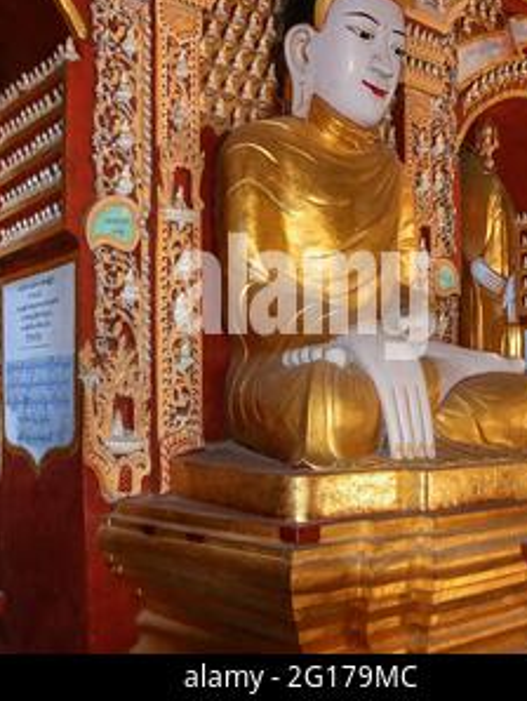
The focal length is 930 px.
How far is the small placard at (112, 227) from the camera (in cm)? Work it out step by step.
Opposite edges: (115, 195), (115, 249)
Real span ~ 19.9 cm
Span in pixels = 249 - 195 = 54 px
Distance = focal length * real span / span in pixels = 930 * 19.9 / 54 = 342.7 cm
